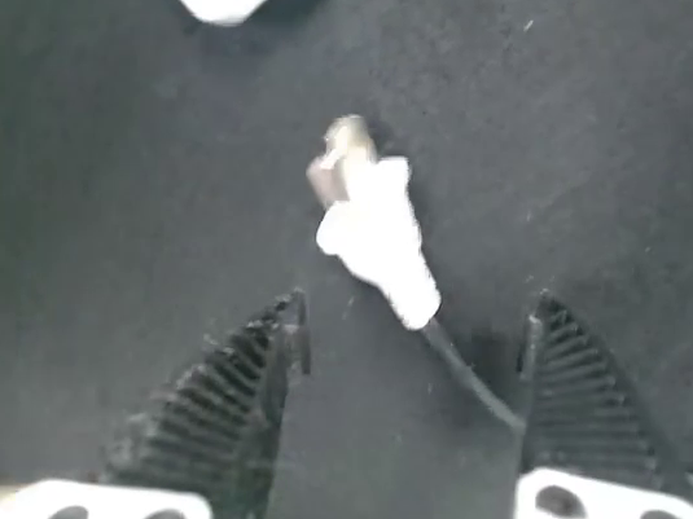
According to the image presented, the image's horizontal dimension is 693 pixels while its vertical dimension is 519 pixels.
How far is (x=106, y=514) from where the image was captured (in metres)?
0.074

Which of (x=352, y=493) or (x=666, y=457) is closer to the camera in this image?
(x=666, y=457)

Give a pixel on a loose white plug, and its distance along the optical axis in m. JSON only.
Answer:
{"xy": [371, 231], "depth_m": 0.130}

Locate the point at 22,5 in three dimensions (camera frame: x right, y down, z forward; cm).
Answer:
(-6.5, -5.1, 11.9)

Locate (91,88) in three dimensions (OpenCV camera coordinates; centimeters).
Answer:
(-5.4, -3.6, 12.5)

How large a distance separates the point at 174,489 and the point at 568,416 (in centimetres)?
5.9

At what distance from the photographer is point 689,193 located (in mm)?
134

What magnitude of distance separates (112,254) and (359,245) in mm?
58

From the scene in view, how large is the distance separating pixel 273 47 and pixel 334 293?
5.8 centimetres

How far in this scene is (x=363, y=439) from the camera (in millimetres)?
161

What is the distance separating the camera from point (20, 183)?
0.133 metres

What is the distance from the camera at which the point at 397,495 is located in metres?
0.168

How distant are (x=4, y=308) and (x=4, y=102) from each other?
0.163 feet

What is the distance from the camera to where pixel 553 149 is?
130mm

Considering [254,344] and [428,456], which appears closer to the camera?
[254,344]

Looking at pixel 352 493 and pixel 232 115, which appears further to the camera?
pixel 352 493

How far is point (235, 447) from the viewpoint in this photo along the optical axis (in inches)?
3.52

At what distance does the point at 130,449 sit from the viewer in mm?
86
